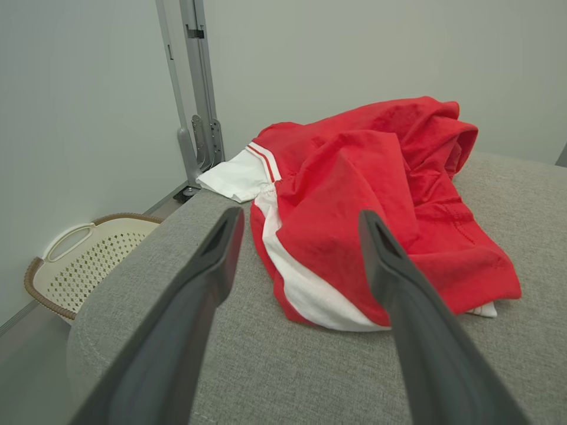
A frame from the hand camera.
> Where along the depth axis is the garment near <374, 201>, counting from the camera? Roughly is fine.
Approx. 7 inches.
> Tell me how far into the scene the point at <317, 195> sits, measured from the camera. Roughly is fine.
Approx. 9 inches.
> Depth to the point at <374, 200>, please. Roughly is fine.
Approx. 7 inches.
> I'm wondering how far the garment near <374, 201> is from the point at <209, 152>. Roughly is fine.
Approx. 31 inches.
> Find the distance between the point at <209, 152> and the camera. Roughly is fine.
Approx. 35 inches.
> how far the point at <65, 27> from the point at <517, 317>
Roughly is fine.
Approx. 28 inches.
> Quick one: depth of the point at <65, 27>? Roughly is fine.
Approx. 18 inches.
> Which one's further back, the point at <33, 158> or the point at <517, 317>?
The point at <33, 158>.
